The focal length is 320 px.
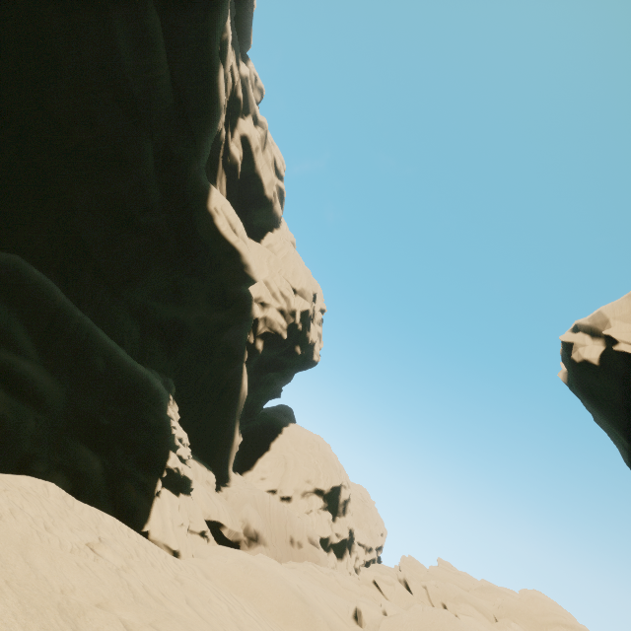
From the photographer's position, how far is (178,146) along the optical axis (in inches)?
779

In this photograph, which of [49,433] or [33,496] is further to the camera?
[49,433]

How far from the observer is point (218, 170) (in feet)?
115

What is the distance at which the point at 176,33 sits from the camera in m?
16.9

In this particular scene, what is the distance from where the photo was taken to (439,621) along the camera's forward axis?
6984 mm

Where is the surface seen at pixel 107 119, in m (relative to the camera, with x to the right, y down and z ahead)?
(-9.85, -9.29, 14.98)

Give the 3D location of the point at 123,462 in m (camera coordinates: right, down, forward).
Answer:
(-8.55, 6.57, 14.06)

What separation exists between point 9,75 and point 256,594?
19.0 m

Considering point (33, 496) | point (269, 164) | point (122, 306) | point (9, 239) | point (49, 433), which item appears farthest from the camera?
point (269, 164)

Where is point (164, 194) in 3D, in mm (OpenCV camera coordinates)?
(-9354, -7465, 19500)

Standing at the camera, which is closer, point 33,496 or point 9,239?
point 33,496

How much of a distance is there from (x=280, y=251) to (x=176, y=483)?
3489cm

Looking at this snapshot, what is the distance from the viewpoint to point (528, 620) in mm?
11211

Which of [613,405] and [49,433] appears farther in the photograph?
[613,405]

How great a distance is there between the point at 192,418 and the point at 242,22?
57051 millimetres

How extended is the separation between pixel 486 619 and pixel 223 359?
23996 mm

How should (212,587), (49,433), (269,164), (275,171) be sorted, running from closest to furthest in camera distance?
1. (212,587)
2. (49,433)
3. (269,164)
4. (275,171)

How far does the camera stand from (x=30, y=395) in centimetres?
1023

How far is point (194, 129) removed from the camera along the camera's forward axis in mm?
21750

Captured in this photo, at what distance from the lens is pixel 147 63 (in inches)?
576

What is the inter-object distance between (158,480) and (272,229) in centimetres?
4177

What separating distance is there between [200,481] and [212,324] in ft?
38.9

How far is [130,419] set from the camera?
14906 millimetres
